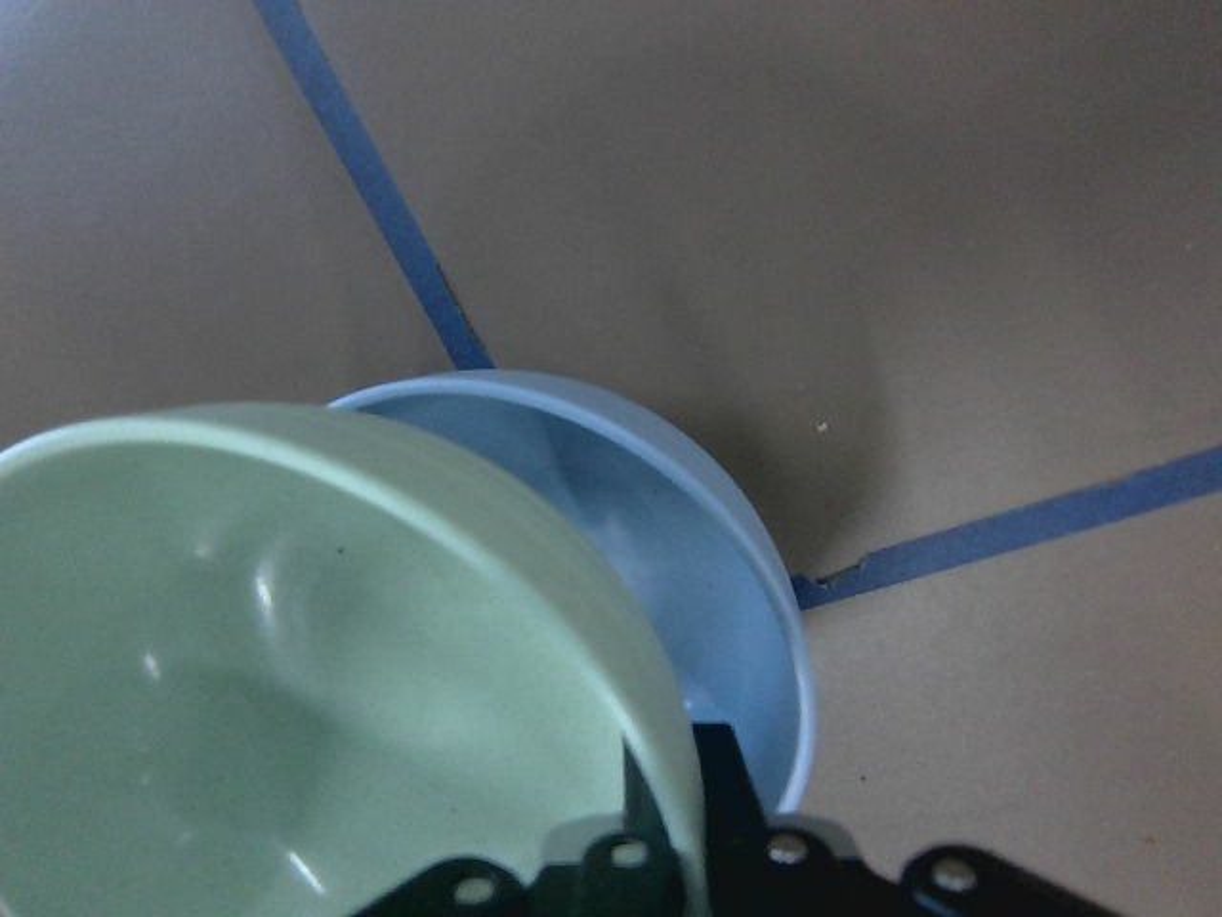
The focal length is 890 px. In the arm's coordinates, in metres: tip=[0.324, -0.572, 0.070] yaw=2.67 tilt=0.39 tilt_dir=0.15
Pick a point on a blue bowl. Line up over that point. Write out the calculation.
Blue bowl: pixel (650, 518)
Going straight down, the gripper lands at: (739, 624)
Offset right in the picture ≈ -0.023 m
Offset up in the picture ≈ 0.023 m
Picture right, in the arm's axes = (cos(yaw), sin(yaw)) = (cos(2.67), sin(2.67)) = (-0.891, 0.454)
Picture up, in the arm's axes = (-sin(yaw), cos(yaw)) = (-0.454, -0.891)
Move = offset right * picture right + offset up * picture up = -0.023 * (-0.891, 0.454) + 0.023 * (-0.454, -0.891) = (0.010, -0.031) m
New position = tip + move = (0.324, -0.572) + (0.010, -0.031) = (0.334, -0.603) m
Length of the move = sqrt(0.010^2 + (-0.031)^2) = 0.033 m
Lined up already (within 0.02 m)? 0.033 >= 0.02, so no
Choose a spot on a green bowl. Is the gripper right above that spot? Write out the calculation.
Green bowl: pixel (289, 669)
Going straight down, the gripper lands at: (739, 624)
Offset right in the picture ≈ -0.077 m
Offset up in the picture ≈ 0.012 m, after correcting for the viewing angle (in raw pixels, the point is below the landing spot)
Picture right, in the arm's axes = (cos(yaw), sin(yaw)) = (cos(2.67), sin(2.67)) = (-0.891, 0.454)
Picture up, in the arm's axes = (-sin(yaw), cos(yaw)) = (-0.454, -0.891)
Move = offset right * picture right + offset up * picture up = -0.077 * (-0.891, 0.454) + 0.012 * (-0.454, -0.891) = (0.063, -0.046) m
New position = tip + move = (0.324, -0.572) + (0.063, -0.046) = (0.387, -0.618) m
Length of the move = sqrt(0.063^2 + (-0.046)^2) = 0.078 m
Lined up (within 0.02 m)? 0.078 >= 0.02, so no
